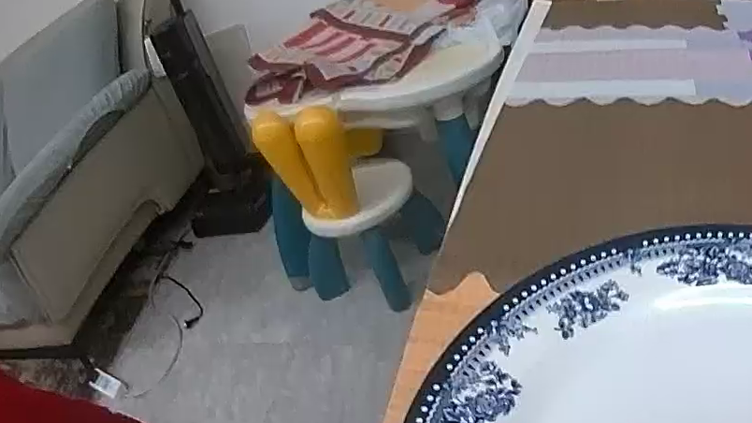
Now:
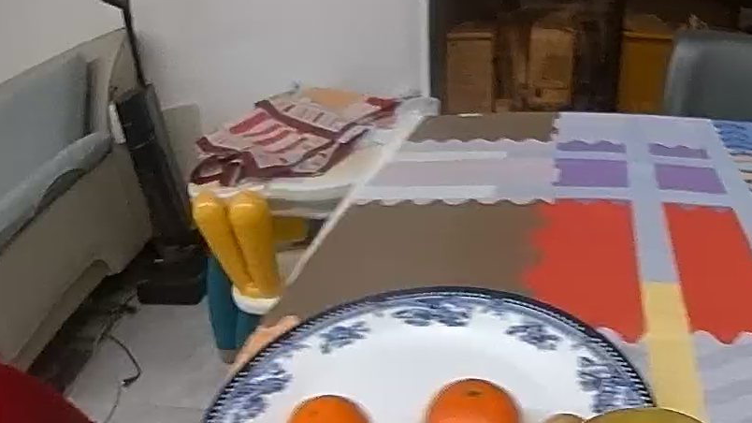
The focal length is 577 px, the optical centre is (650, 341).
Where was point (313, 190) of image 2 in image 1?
[392, 97]
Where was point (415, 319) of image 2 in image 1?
[692, 275]
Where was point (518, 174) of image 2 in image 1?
[711, 68]
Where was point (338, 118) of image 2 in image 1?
[408, 20]
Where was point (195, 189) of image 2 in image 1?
[251, 110]
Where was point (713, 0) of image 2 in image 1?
out of view
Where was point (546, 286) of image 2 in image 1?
out of view
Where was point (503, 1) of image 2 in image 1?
out of view
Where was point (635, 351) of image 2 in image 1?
out of view
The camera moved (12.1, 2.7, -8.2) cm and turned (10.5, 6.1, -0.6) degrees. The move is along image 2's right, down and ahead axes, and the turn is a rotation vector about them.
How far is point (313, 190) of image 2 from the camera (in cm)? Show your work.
Same point in image 1: (392, 97)
Lens distortion: too large to triangulate
Depth by eye ~ 99.7 cm
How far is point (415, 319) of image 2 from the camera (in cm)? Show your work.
Same point in image 1: (692, 275)
Lens distortion: too large to triangulate
Depth by eye ~ 29.7 cm
